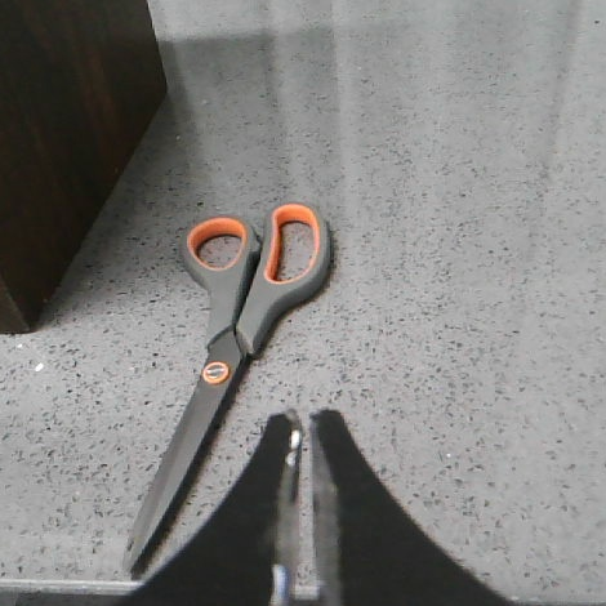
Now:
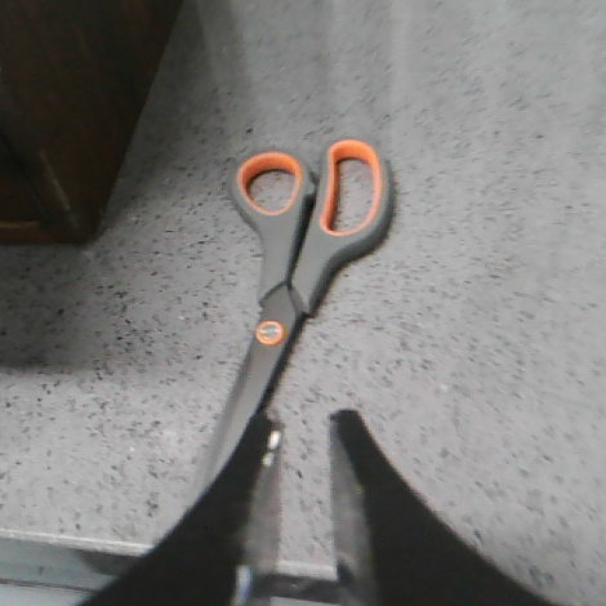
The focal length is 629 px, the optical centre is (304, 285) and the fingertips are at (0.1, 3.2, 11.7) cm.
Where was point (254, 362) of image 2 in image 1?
[200, 401]
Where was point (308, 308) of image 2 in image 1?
[253, 350]
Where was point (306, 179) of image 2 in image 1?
[251, 239]
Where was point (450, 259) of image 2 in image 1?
[385, 301]
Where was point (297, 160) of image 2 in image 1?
[243, 224]
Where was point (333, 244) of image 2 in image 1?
[276, 292]
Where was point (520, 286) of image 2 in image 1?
[449, 320]
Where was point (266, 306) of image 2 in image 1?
[212, 350]
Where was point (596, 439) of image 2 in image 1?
[524, 446]
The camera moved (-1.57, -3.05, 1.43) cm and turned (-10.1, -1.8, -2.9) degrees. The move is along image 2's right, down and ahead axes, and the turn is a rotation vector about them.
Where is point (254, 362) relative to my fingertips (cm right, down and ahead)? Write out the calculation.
Same point in image 1: (200, 401)
Lens distortion: small
With the camera's turn undone = (200, 401) rotated by (10.1, 1.8, 2.9) degrees = (219, 284)
Parallax in y = 284 - 362 = -78 px
Pixels from centre = 284 - 285 = -1 px
Depth = (focal length · move down - pixels from centre · move ahead) / parallax = (629 · (-3.05) - (-1) · 1.43) / (-78) = (-1918.45 - (-1.43)) / (-78) = -1917.02 / (-78) = 24.6 cm
Right of the camera = (x - centre x) · depth / focal length = (254 - 304) · 24.6 / 629 = -2.0 cm
Down from the camera = (y - centre y) · depth / focal length = (362 - 285) · 24.6 / 629 = 3.0 cm
Offset = (right, down, depth) - fingertips = (-2.0, 3.0, 24.6) - (0.1, 3.2, 11.7) = (-2.1, -0.2, 12.9) cm
Would the fingertips close on that exact spot? no
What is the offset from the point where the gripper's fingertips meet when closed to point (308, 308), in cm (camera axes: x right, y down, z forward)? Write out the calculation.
Same point in image 1: (253, 350)
Lens distortion: small
With the camera's turn undone = (253, 350) rotated by (10.1, 1.8, 2.9) degrees = (273, 237)
Parallax in y = 237 - 308 = -71 px
Pixels from centre = 237 - 285 = -48 px
Depth = (focal length · move down - pixels from centre · move ahead) / parallax = (629 · (-3.05) - (-48) · 1.43) / (-71) = (-1918.45 - (-68.64)) / (-71) = -1849.81 / (-71) = 26.1 cm
Right of the camera = (x - centre x) · depth / focal length = (308 - 304) · 26.1 / 629 = 0.2 cm
Down from the camera = (y - centre y) · depth / focal length = (308 - 285) · 26.1 / 629 = 1.0 cm
Offset = (right, down, depth) - fingertips = (0.2, 1.0, 26.1) - (0.1, 3.2, 11.7) = (0.1, -2.2, 14.4) cm
Would the fingertips close on that exact spot? no
